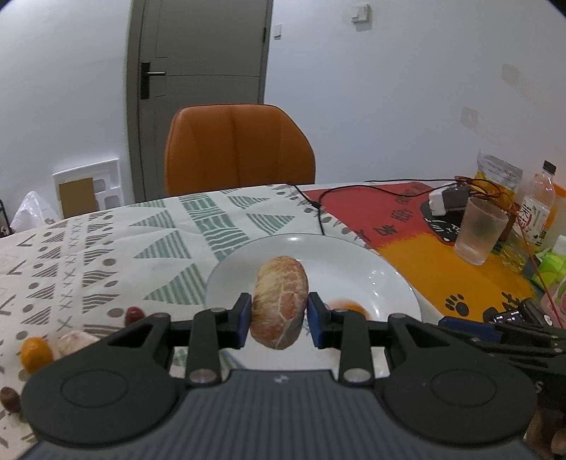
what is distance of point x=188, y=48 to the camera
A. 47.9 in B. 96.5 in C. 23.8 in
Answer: A
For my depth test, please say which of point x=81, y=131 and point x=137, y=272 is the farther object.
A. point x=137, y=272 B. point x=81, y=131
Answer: B
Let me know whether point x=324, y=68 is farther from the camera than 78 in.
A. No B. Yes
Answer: A
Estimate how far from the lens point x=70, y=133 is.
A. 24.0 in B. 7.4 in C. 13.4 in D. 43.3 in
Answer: D
